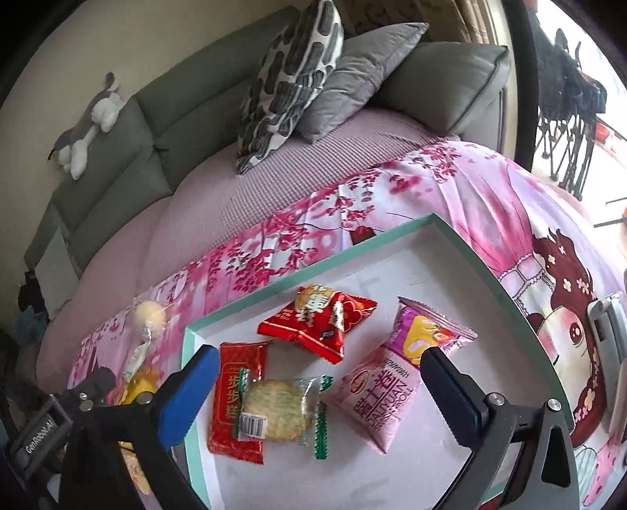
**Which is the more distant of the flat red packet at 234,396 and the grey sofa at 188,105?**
The more distant is the grey sofa.

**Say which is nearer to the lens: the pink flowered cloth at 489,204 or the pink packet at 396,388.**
Pretty sure it's the pink packet.

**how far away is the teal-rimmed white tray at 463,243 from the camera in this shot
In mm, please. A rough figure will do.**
It's 183 millimetres away.

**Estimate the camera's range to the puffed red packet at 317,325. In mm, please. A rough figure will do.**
That's 170 millimetres.

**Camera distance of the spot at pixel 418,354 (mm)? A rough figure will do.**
134 millimetres from the camera.

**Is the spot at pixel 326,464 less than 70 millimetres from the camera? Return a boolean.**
false

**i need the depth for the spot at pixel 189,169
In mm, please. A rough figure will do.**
About 761 millimetres from the camera.

